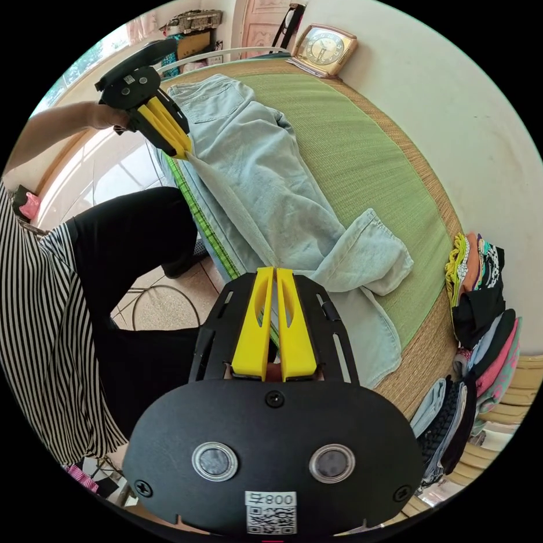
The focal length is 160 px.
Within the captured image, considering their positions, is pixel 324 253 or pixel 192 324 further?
pixel 192 324

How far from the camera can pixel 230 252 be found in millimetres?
278

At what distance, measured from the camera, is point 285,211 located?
300 millimetres

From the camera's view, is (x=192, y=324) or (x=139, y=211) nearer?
(x=139, y=211)

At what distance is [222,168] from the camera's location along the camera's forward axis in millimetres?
294

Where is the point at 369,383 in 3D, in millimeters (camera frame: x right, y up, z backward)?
(229, -263, -283)

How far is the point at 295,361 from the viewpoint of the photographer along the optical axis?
0.200 ft

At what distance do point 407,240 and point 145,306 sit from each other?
1238mm

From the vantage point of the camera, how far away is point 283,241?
0.960ft

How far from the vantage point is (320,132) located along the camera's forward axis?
1.201 feet

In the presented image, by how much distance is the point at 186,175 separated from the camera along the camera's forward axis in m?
0.28

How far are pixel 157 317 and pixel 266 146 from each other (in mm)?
969

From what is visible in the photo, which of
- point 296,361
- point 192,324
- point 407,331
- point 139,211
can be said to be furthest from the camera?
point 192,324

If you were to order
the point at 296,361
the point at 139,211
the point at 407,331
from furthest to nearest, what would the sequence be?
the point at 407,331
the point at 139,211
the point at 296,361

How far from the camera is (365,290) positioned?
30.4cm

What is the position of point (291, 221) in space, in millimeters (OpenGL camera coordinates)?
(38, 96, -300)

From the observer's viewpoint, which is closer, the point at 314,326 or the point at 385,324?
the point at 314,326

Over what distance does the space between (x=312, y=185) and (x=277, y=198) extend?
88 mm

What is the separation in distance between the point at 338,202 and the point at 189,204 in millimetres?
322

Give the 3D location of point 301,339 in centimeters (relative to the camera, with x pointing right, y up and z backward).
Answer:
(1.3, -3.1, -7.0)

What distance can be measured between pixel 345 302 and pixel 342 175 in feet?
1.03

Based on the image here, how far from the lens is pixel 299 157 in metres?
0.33

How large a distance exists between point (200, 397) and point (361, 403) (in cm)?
5.6
